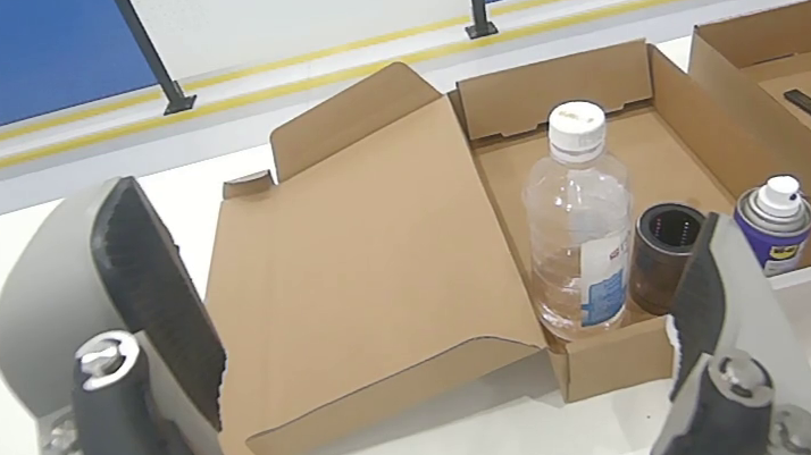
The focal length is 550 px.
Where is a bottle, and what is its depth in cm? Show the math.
Pixel: (576, 197)
Endpoints: (529, 224), (631, 214)
Apparent size = sqrt((631 - 529)^2 + (224 - 214)^2) = 102 px
Actual size: about 6.0 cm
Depth = focal length * actual size / apparent size = 550 * 6.0 / 102 = 32.4 cm
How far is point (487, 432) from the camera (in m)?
0.36
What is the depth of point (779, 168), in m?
0.41
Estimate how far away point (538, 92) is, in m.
0.56
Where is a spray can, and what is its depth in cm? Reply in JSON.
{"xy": [772, 213], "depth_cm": 32.3}
